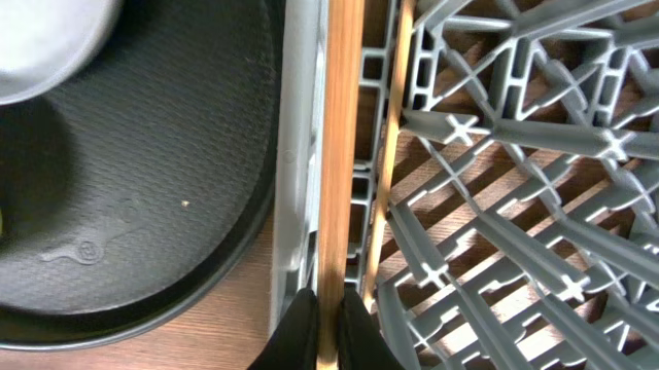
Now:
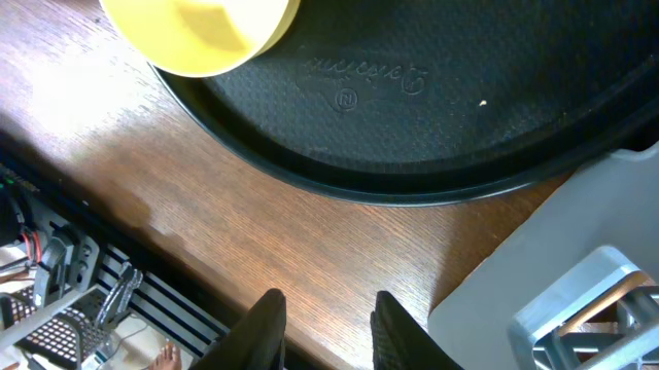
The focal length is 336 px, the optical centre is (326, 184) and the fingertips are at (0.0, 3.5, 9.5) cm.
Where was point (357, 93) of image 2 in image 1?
[93, 243]
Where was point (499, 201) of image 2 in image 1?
[245, 264]
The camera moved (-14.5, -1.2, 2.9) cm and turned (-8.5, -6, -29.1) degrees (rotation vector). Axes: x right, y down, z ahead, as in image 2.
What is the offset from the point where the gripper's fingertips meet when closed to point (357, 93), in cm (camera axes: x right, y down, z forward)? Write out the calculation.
Same point in image 1: (93, 243)
Lens distortion: small
With the camera's turn undone = (93, 243) rotated by (8.5, 6, 29.1) degrees = (151, 87)
Disparity in x = 151 - 357 = -206 px
Pixels from centre = 151 - 326 = -175 px
Depth = (focal length * move right - pixels from centre * move ahead) / disparity = (336 * (-14.5) - (-175) * 2.9) / (-206) = (-4872 - (-507.5)) / (-206) = -4364.5 / (-206) = 21.2 cm
Right of the camera = (x - centre x) * depth / focal length = (357 - 326) * 21.2 / 336 = 2.0 cm
Down from the camera = (y - centre y) * depth / focal length = (93 - 184) * 21.2 / 336 = -5.7 cm
Offset = (right, down, depth) - fingertips = (2.0, -5.7, 21.2) - (0.0, 3.5, 9.5) = (2.0, -9.2, 11.7) cm
Between the fingers? no
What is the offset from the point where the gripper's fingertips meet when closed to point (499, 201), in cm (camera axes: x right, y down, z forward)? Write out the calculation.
Same point in image 1: (245, 264)
Lens distortion: small
With the camera's turn undone = (245, 264) rotated by (8.5, 6, 29.1) degrees = (266, 175)
Disparity in x = 266 - 499 = -233 px
Pixels from centre = 266 - 326 = -60 px
Depth = (focal length * move right - pixels from centre * move ahead) / disparity = (336 * (-14.5) - (-60) * 2.9) / (-233) = (-4872 - (-174)) / (-233) = -4698 / (-233) = 20.2 cm
Right of the camera = (x - centre x) * depth / focal length = (499 - 326) * 20.2 / 336 = 10.4 cm
Down from the camera = (y - centre y) * depth / focal length = (201 - 184) * 20.2 / 336 = 1.0 cm
Offset = (right, down, depth) - fingertips = (10.4, 1.0, 20.2) - (0.0, 3.5, 9.5) = (10.4, -2.5, 10.7) cm
Between the fingers? no
